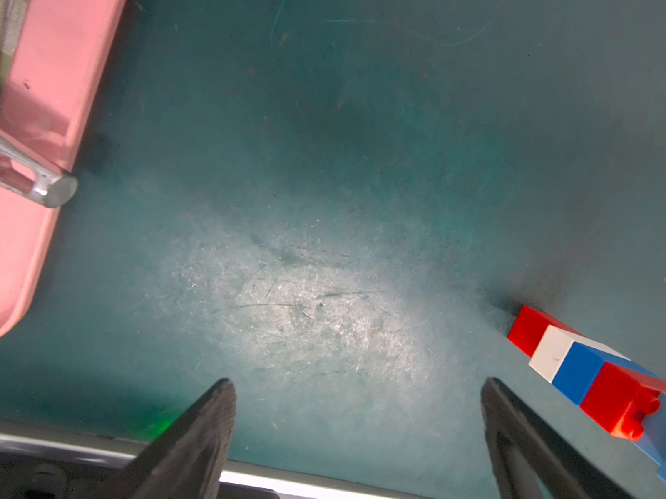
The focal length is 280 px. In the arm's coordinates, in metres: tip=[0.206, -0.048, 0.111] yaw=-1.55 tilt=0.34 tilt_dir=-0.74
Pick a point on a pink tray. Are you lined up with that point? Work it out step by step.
Pink tray: at (68, 30)
Where the gripper would land: (323, 287)
Error right in the image ~ -0.114 m
Error up in the image ~ 0.131 m
Image right, in the arm's axes = (cos(yaw), sin(yaw)) = (cos(-1.55), sin(-1.55)) = (0.021, -1.000)
Image up, in the arm's axes = (-sin(yaw), cos(yaw)) = (1.000, 0.021)
Move = error right * image right + error up * image up = -0.114 * (0.021, -1.000) + 0.131 * (1.000, 0.021) = (0.129, 0.117) m
New position = tip + move = (0.206, -0.048) + (0.129, 0.117) = (0.335, 0.069) m
Distance to move = sqrt(0.129**2 + 0.117**2) = 0.174 m
Lined up (within 0.02 m)? 0.174 >= 0.02, so no
